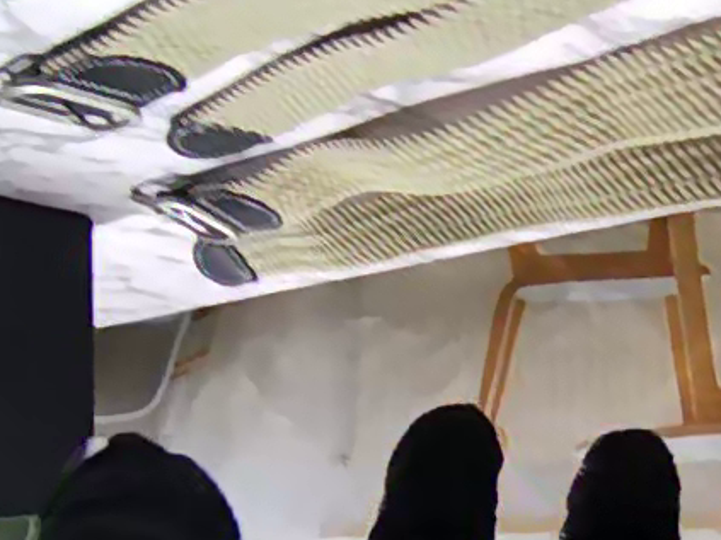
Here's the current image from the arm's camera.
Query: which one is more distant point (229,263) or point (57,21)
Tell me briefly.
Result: Of point (229,263) and point (57,21), the one with the larger depth is point (229,263).
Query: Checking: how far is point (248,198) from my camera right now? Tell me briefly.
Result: In camera coordinates, point (248,198) has a depth of 41.7 centimetres.
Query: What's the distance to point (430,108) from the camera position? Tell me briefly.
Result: Measured from the camera, point (430,108) is 34.4 centimetres away.
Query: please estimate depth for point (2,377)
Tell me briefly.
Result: Looking through the camera, point (2,377) is about 45.1 centimetres away.
